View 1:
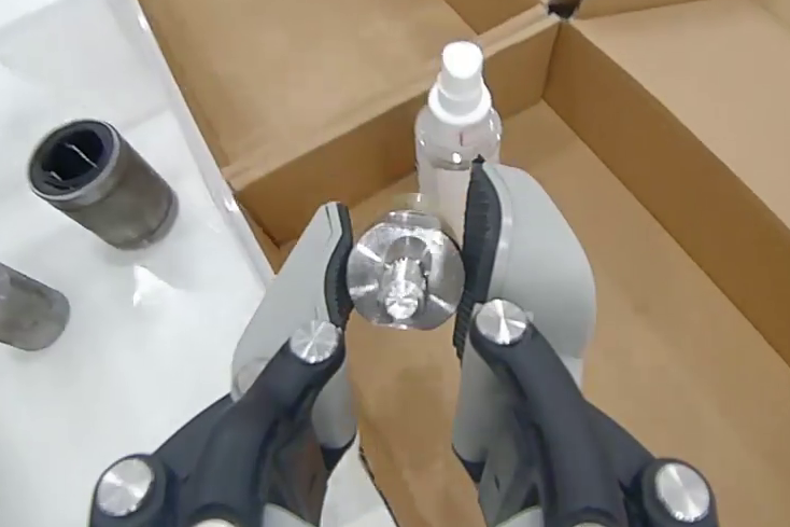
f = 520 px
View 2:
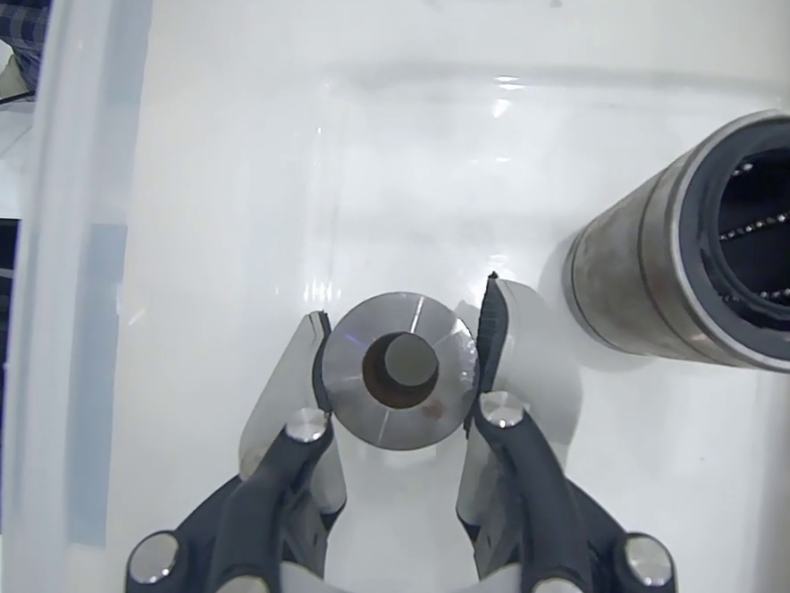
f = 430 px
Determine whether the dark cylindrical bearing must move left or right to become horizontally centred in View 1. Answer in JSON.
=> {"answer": "right"}
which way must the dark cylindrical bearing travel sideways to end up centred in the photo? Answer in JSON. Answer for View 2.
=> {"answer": "left"}
